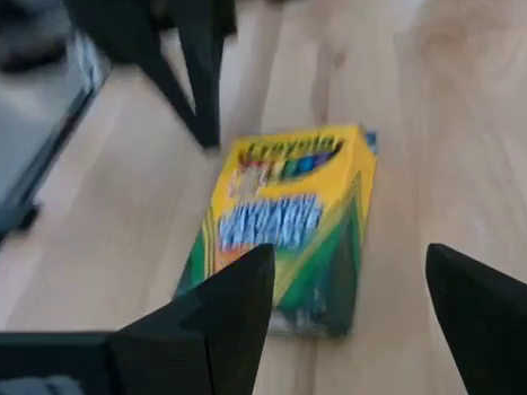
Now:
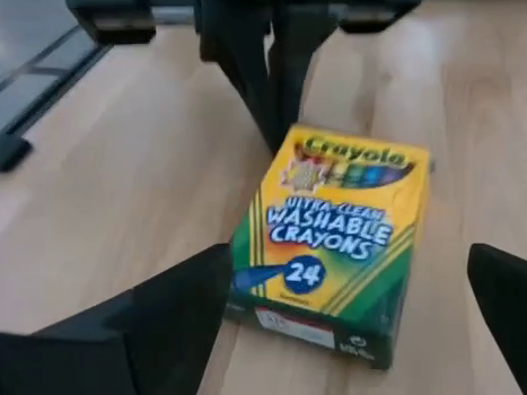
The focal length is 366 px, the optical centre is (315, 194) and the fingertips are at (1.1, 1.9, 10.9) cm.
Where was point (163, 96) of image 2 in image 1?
[143, 130]
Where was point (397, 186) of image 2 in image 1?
[327, 169]
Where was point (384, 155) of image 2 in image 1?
[315, 142]
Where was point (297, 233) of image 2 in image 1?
[242, 236]
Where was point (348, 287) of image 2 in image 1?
[285, 275]
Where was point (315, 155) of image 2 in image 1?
[256, 160]
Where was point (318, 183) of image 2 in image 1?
[260, 185]
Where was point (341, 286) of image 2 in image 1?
[279, 276]
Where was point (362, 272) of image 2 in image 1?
[297, 259]
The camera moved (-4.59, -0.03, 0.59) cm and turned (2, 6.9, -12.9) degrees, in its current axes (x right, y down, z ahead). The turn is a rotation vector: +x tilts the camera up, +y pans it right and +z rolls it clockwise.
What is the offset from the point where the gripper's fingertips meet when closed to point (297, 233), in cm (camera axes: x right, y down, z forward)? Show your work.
Same point in image 1: (242, 236)
Lens distortion: small
With the camera's turn undone = (242, 236) rotated by (-2, -6.9, 12.9) degrees = (185, 227)
Disparity in x = 185 − 297 = -112 px
Pixels from centre = 185 − 315 = -130 px
Depth = (focal length × move right − pixels from centre × move ahead) / disparity = (366 × (-4.59) − (-130) × 0.59) / (-112) = (-1679.94 − (-76.7)) / (-112) = -1603.24 / (-112) = 14.3 cm
Right of the camera = (x − centre x) × depth / focal length = (297 − 315) × 14.3 / 366 = -0.7 cm
Down from the camera = (y − centre y) × depth / focal length = (233 − 194) × 14.3 / 366 = 1.5 cm
From the fingertips = (right, down, depth) − fingertips = (-0.7, 1.5, 14.3) − (1.1, 1.9, 10.9) = (-1.8, -0.4, 3.4) cm
Between the fingers? no
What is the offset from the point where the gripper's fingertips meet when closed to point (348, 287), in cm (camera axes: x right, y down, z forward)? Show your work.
Same point in image 1: (285, 275)
Lens distortion: small
With the camera's turn undone = (285, 275) rotated by (-2, -6.9, 12.9) degrees = (220, 276)
Disparity in x = 220 − 348 = -128 px
Pixels from centre = 220 − 315 = -95 px
Depth = (focal length × move right − pixels from centre × move ahead) / disparity = (366 × (-4.59) − (-95) × 0.59) / (-128) = (-1679.94 − (-56.05)) / (-128) = -1623.89 / (-128) = 12.7 cm
Right of the camera = (x − centre x) × depth / focal length = (348 − 315) × 12.7 / 366 = 1.1 cm
Down from the camera = (y − centre y) × depth / focal length = (287 − 194) × 12.7 / 366 = 3.2 cm
From the fingertips = (right, down, depth) − fingertips = (1.1, 3.2, 12.7) − (1.1, 1.9, 10.9) = (0.0, 1.3, 1.8) cm
Between the fingers? no
